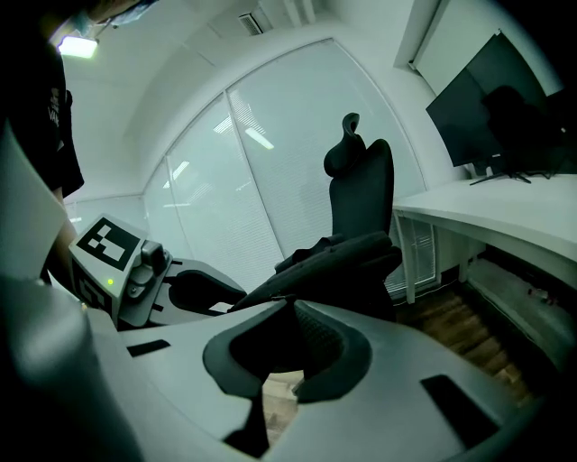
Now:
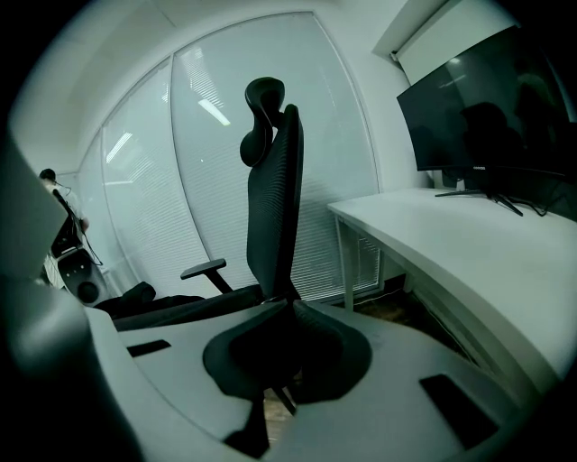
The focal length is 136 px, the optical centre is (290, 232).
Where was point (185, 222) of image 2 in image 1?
[263, 230]
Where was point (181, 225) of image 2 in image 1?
[259, 232]
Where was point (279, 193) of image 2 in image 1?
[384, 190]
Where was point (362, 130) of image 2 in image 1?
[403, 139]
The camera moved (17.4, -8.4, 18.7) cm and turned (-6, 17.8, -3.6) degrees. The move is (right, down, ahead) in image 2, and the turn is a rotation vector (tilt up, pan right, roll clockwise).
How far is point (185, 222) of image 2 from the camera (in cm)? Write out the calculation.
Match in image 1: (263, 230)
Lens distortion: too large to triangulate
Estimated depth ≈ 81.1 cm
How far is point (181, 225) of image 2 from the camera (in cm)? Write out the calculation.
Match in image 1: (259, 232)
Lens distortion: too large to triangulate
Estimated depth ≈ 81.5 cm
